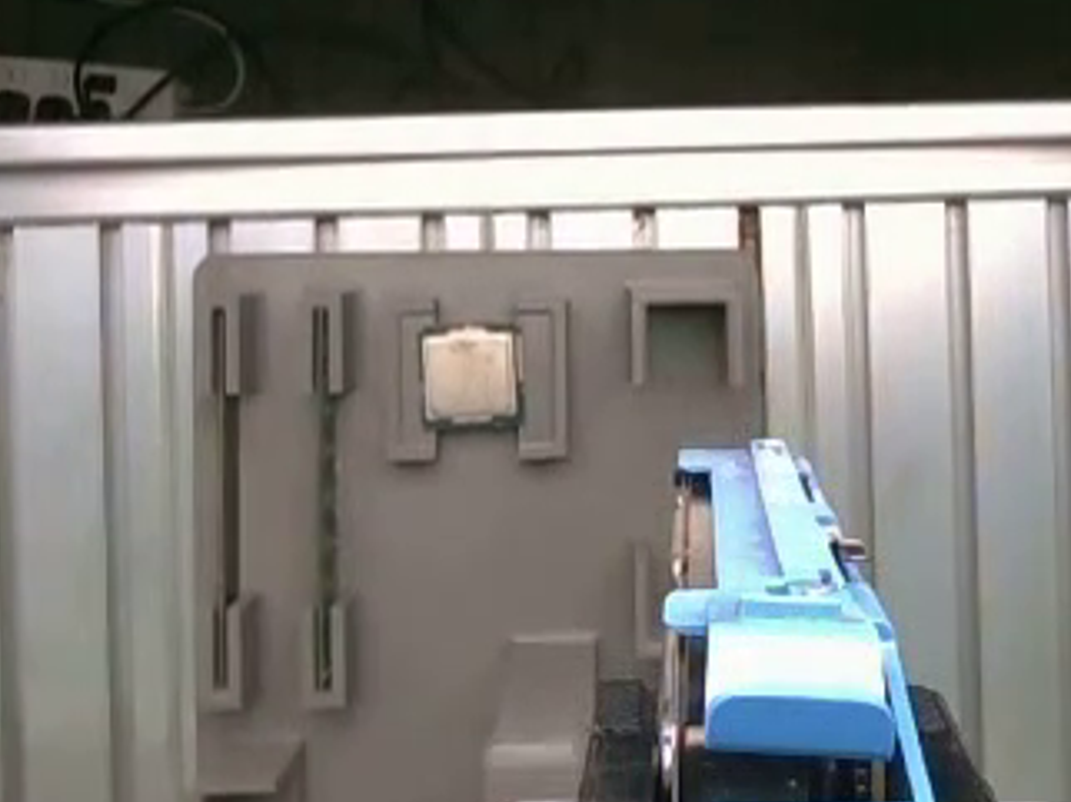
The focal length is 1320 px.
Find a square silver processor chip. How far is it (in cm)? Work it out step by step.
Pixel: (473, 364)
Edges: (472, 327), (472, 424)
Size in pixels = 424 - 327 = 97 px
Physical size ≈ 3.5 cm
Depth = focal length · physical size / size in pixels = 1320 · 3.5 / 97 = 47.6 cm
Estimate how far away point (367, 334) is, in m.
0.478
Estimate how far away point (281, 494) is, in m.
0.479
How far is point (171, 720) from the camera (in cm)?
48.6
